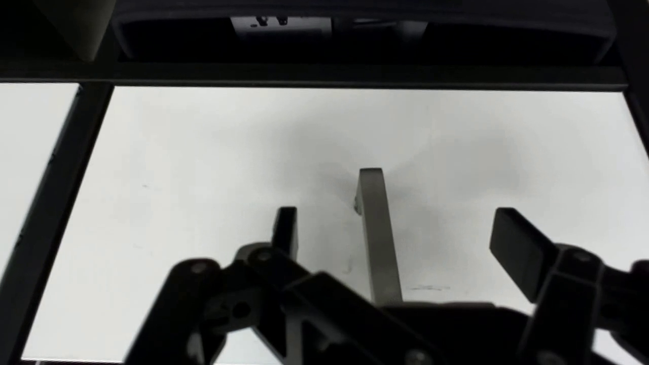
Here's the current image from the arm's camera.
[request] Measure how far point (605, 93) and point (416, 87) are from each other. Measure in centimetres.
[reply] roughly 12.0 centimetres
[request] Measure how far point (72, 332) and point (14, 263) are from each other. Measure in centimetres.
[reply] roughly 5.3 centimetres
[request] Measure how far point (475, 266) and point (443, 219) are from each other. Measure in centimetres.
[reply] roughly 2.9 centimetres
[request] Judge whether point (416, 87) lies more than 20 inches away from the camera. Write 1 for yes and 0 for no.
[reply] 0
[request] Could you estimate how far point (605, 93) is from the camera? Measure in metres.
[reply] roughly 0.239 metres
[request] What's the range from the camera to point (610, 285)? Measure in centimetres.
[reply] roughly 11.1 centimetres
